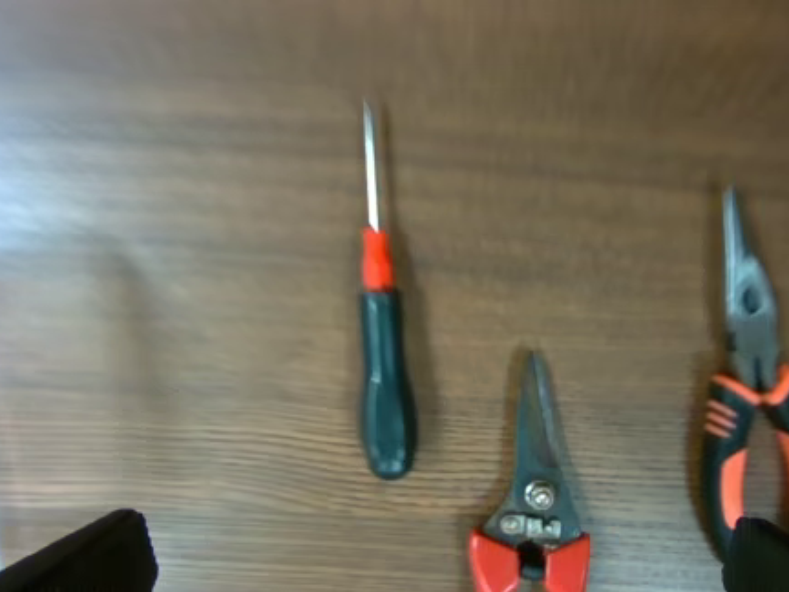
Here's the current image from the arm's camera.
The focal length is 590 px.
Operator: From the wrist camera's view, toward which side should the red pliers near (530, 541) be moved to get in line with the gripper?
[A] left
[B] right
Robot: [A] left
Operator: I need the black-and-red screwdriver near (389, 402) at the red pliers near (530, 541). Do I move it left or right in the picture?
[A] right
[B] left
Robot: [A] right
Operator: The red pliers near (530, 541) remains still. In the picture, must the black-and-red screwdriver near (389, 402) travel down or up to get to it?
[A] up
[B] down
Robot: [B] down
